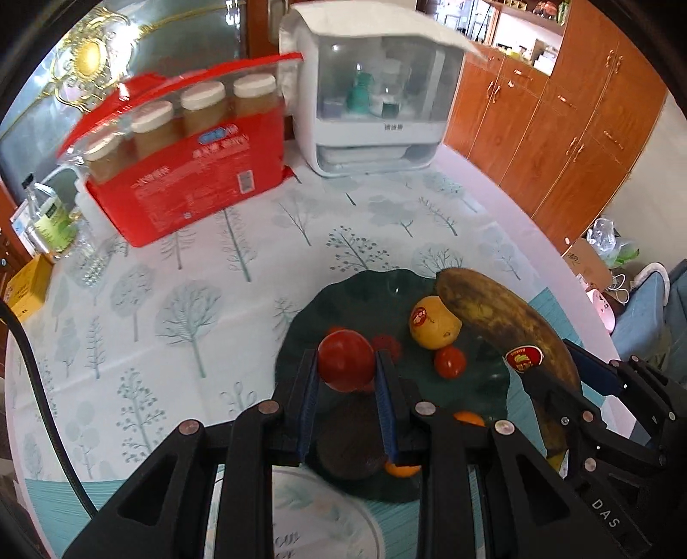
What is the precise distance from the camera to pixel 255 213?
36.5 centimetres

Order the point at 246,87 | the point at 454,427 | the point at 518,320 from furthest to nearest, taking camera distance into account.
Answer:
the point at 246,87 > the point at 518,320 > the point at 454,427

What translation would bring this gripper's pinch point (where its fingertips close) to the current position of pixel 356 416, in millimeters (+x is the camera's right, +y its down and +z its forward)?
(12, 61, 56)

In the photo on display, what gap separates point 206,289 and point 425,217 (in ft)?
1.081

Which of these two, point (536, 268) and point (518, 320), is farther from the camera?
point (536, 268)

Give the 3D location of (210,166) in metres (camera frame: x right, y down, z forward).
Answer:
(-0.172, -0.163, 0.287)

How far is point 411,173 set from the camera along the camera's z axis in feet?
1.462

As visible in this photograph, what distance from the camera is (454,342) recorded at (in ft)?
0.886

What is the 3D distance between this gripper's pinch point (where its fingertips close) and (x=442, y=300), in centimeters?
7.2

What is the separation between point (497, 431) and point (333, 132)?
383 mm

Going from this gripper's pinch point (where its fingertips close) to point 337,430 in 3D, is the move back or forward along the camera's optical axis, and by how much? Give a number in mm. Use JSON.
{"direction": "forward", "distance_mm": 48}

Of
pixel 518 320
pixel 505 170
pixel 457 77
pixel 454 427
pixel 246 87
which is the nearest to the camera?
pixel 454 427

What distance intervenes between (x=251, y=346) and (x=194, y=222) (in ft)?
0.744

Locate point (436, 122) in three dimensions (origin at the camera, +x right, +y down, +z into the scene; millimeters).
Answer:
(158, -280, 354)

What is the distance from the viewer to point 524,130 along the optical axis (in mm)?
1172

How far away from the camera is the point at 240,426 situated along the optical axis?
68 millimetres

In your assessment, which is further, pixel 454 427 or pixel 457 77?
pixel 457 77

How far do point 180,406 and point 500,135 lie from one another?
209.2cm

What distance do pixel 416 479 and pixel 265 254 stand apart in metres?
0.309

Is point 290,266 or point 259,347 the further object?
point 290,266

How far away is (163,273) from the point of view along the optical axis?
0.303m

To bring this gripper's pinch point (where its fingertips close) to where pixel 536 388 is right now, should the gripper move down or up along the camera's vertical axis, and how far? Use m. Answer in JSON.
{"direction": "down", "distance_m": 0.018}

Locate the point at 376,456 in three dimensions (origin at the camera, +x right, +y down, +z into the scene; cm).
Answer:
(2.7, 12.6, 17.2)

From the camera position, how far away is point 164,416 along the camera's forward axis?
213 mm

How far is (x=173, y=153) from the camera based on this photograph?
23.6cm

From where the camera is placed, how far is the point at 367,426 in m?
0.180

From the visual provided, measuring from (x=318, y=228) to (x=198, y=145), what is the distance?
198 millimetres
